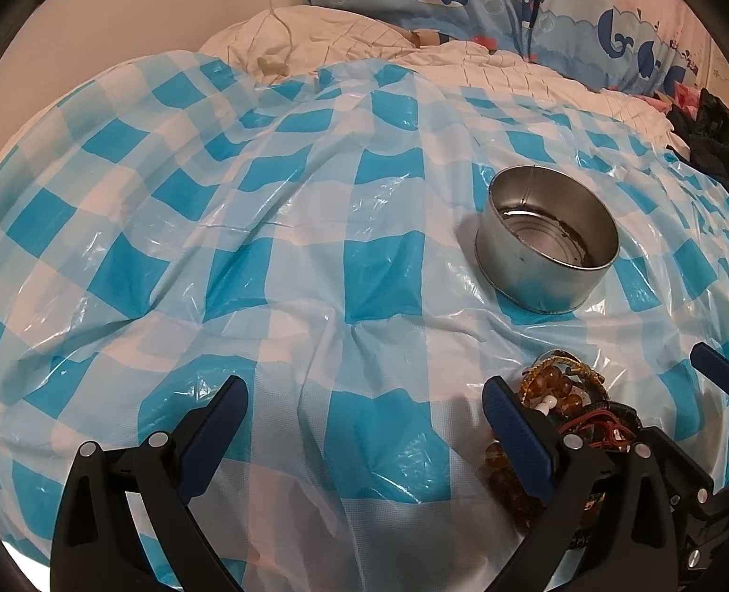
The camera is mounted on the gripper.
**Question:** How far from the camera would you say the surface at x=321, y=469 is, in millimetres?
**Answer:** 100 millimetres

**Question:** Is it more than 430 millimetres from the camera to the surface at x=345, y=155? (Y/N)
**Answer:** N

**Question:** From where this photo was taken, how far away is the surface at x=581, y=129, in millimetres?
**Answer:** 343 millimetres

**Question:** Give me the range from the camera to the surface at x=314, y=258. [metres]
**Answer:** 0.190 metres

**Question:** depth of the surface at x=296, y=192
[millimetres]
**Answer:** 210 millimetres

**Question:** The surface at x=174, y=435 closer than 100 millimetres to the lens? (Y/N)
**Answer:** Y

